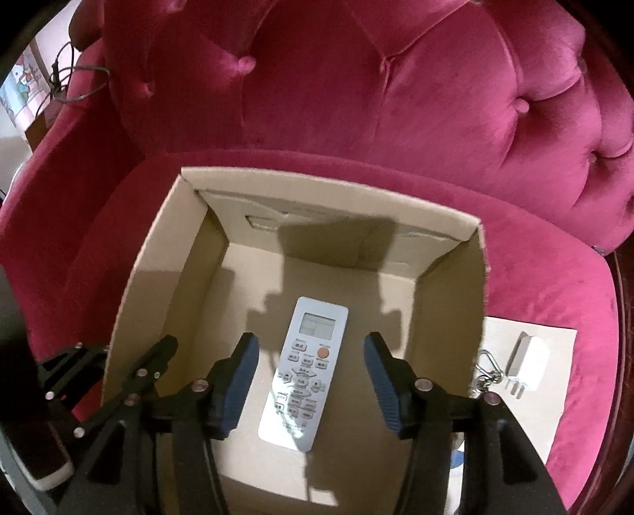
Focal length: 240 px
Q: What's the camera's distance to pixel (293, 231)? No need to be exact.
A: Pixel (293, 231) sits about 20 centimeters away.
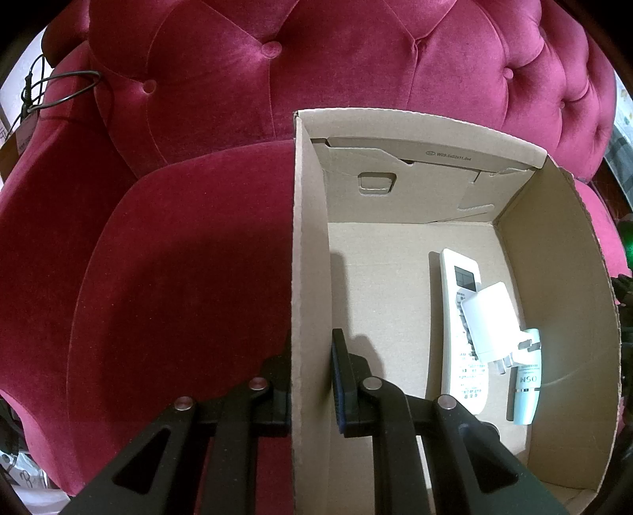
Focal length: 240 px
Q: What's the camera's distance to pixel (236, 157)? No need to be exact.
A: Pixel (236, 157) sits about 30 centimeters away.
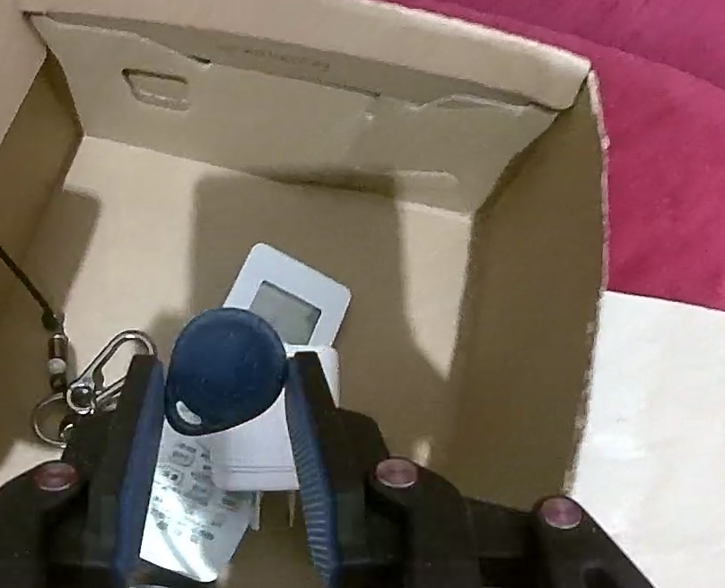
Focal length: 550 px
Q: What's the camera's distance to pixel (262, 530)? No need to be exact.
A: Pixel (262, 530) sits about 21 centimeters away.
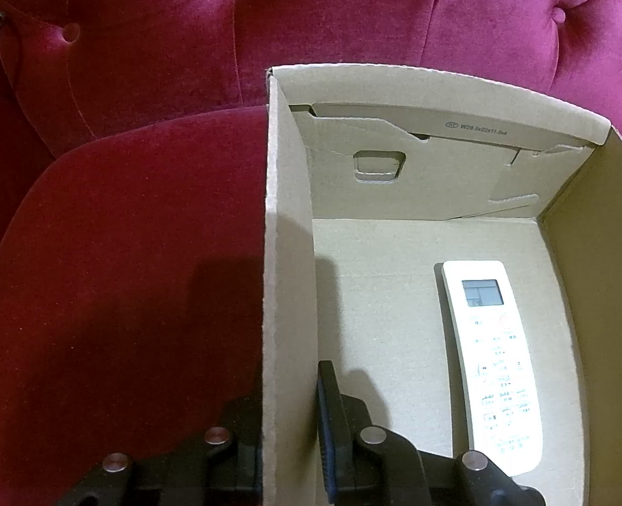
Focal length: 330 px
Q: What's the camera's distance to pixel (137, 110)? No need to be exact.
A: Pixel (137, 110) sits about 31 centimeters away.
